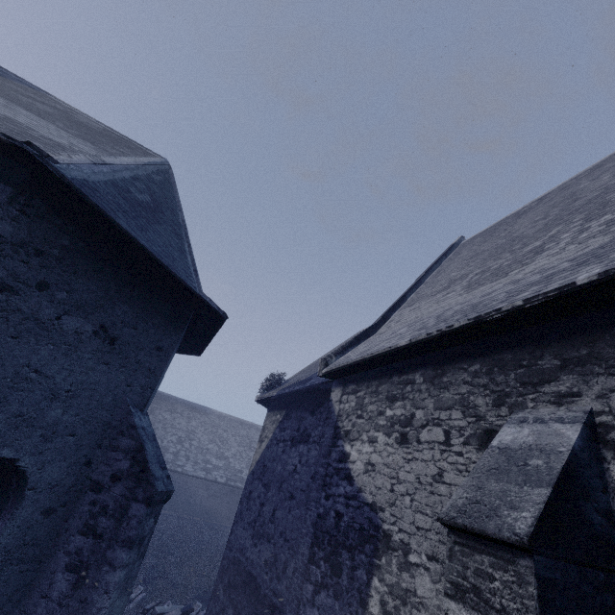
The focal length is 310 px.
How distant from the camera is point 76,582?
4.11 metres

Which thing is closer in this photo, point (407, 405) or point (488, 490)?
point (488, 490)

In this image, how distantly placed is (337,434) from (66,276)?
5266mm

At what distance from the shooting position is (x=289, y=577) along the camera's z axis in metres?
6.60

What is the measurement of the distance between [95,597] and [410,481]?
4.42 metres

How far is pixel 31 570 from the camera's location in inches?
161

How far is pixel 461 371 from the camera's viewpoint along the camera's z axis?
4086 mm

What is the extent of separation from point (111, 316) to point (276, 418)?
24.3ft

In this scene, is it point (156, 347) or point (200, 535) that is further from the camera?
point (200, 535)

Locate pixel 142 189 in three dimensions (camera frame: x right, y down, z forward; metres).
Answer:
(-3.54, -2.53, 6.60)

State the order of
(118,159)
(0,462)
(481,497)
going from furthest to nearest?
(118,159), (0,462), (481,497)

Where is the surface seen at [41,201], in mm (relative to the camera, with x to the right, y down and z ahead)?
(-3622, -1447, 4191)

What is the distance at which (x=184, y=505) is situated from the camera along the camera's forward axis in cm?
2556

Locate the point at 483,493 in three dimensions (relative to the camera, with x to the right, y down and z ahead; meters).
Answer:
(1.37, 1.45, 2.39)

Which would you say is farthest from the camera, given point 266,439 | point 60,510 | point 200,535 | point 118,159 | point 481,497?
point 200,535

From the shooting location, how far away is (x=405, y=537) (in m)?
3.78

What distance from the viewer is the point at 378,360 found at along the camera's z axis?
5438 mm

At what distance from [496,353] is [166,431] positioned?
31.7m

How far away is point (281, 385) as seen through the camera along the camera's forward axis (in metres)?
12.3

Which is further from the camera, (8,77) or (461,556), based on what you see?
(8,77)

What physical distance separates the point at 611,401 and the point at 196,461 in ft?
102

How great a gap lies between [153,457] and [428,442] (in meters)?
4.30

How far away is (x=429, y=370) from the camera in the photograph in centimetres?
461
